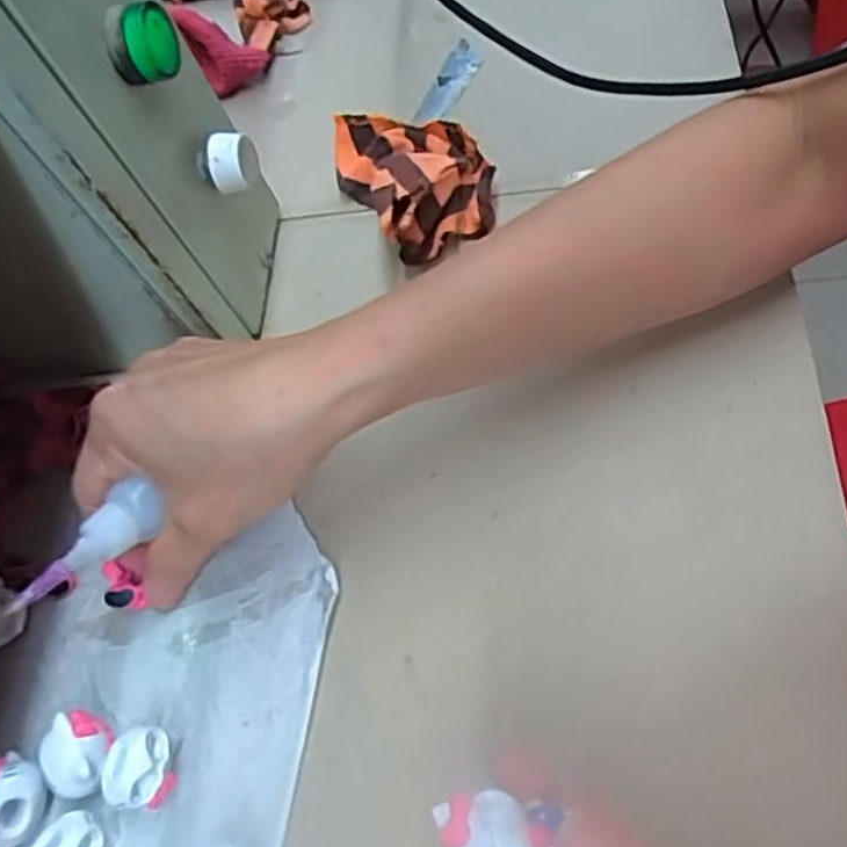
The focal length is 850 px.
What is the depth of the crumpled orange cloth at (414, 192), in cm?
44.0
